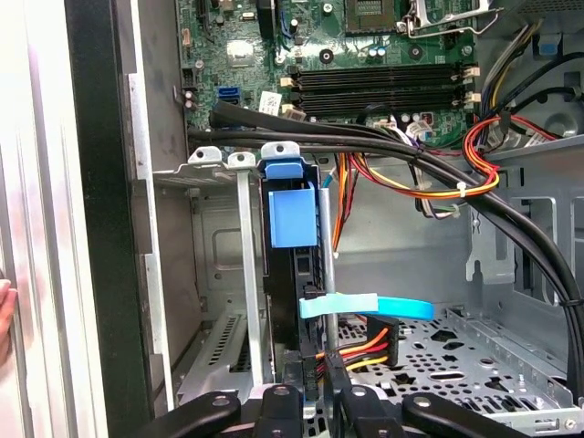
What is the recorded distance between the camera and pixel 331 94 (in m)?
0.296

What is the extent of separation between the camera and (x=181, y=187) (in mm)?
280

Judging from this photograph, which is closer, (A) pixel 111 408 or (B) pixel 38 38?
(A) pixel 111 408

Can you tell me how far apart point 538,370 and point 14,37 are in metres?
0.463

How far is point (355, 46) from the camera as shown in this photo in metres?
0.299

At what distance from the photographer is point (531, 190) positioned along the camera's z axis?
245 millimetres

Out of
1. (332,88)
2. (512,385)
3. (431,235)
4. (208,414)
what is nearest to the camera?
(208,414)

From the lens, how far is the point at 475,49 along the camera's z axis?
1.005ft

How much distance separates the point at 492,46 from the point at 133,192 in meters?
0.322

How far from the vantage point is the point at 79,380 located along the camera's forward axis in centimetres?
33.1

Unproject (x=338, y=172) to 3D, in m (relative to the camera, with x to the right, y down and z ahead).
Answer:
(0.032, -0.035, 0.250)

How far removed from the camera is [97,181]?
14.6 cm

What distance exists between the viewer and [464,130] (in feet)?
1.000

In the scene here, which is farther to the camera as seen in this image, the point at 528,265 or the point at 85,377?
the point at 85,377

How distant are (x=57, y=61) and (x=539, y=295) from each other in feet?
1.525

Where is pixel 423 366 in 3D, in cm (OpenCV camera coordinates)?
(8.6, 9.4, 23.5)

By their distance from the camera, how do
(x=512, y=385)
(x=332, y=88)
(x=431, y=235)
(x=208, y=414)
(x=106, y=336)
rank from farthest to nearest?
1. (x=431, y=235)
2. (x=332, y=88)
3. (x=512, y=385)
4. (x=106, y=336)
5. (x=208, y=414)

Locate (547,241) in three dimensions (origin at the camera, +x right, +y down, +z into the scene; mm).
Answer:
(145, 10, 204)

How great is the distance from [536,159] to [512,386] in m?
0.146

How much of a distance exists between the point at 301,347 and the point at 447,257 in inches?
8.39

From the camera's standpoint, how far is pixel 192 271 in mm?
299

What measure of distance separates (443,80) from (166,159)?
9.09 inches

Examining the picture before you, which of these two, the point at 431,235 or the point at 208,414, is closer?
the point at 208,414
